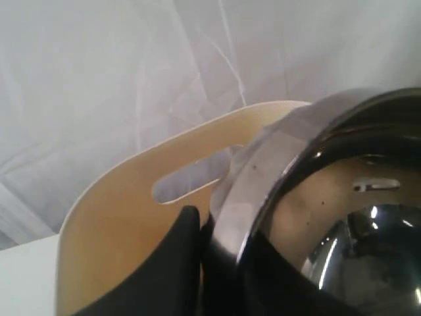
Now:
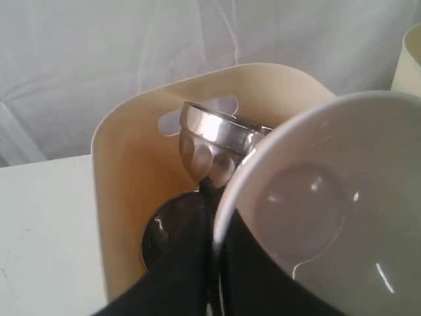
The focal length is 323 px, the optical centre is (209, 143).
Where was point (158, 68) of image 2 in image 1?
[156, 117]
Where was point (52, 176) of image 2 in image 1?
[53, 254]
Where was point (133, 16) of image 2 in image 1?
[119, 66]
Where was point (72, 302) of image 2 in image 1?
out of view
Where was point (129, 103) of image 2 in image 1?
[113, 173]
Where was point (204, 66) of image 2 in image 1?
[207, 107]
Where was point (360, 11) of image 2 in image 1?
[377, 20]
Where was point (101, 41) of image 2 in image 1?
[89, 98]
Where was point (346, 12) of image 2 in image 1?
[361, 23]
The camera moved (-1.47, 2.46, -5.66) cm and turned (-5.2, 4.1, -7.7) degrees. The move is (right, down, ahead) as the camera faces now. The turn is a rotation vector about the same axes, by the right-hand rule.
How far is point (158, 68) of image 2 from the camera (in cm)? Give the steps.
Match in image 1: (156, 117)
Lens distortion: small
With the camera's turn undone = (156, 117) rotated by (5.2, -4.1, 7.7) degrees = (137, 78)
Parallax in x = 137 - 158 = -21 px
Pixels from centre = 137 - 209 = -72 px
Depth = (focal length × move right - pixels from centre × move ahead) / parallax = (323 × (-1.47) - (-72) × (-5.66)) / (-21) = (-474.81 - 407.52) / (-21) = -882.33 / (-21) = 42.0 cm
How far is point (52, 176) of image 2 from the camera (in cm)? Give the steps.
Match in image 1: (53, 254)
Lens distortion: small
With the camera's turn undone = (53, 254) rotated by (5.2, -4.1, 7.7) degrees = (16, 202)
Parallax in x = 16 - 52 = -36 px
Pixels from centre = 16 - 209 = -193 px
Depth = (focal length × move right - pixels from centre × move ahead) / parallax = (323 × (-1.47) - (-193) × (-5.66)) / (-36) = (-474.81 - 1092.38) / (-36) = -1567.19 / (-36) = 43.5 cm
